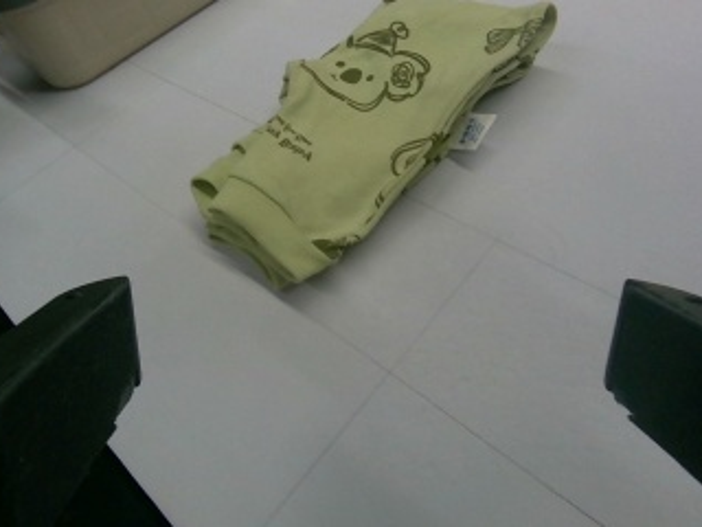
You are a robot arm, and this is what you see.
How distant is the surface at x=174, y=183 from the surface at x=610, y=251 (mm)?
Roughly 263 millimetres

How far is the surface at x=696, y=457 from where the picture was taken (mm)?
Roughly 77 millimetres

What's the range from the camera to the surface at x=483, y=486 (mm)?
Roughly 189 millimetres

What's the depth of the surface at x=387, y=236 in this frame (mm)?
Roughly 266 millimetres

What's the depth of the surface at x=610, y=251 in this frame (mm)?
Roughly 242 millimetres

